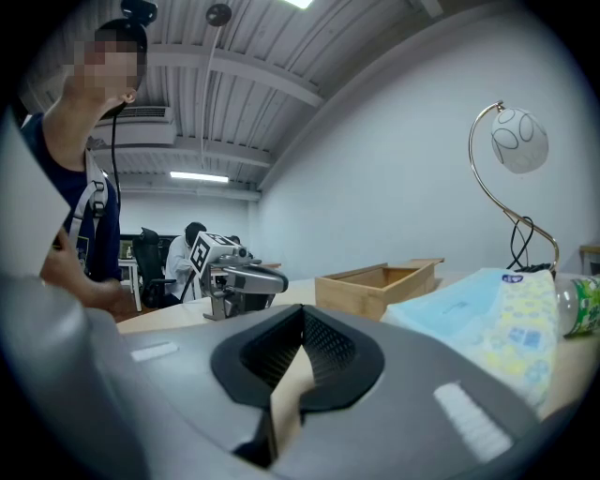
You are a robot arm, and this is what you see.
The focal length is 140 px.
estimated 3D distance, point <336, 359> to point <224, 167>: 4.16 m
camera-to-point <314, 263> distance: 1.81 m
viewer distance to point <206, 167>: 3.01 m
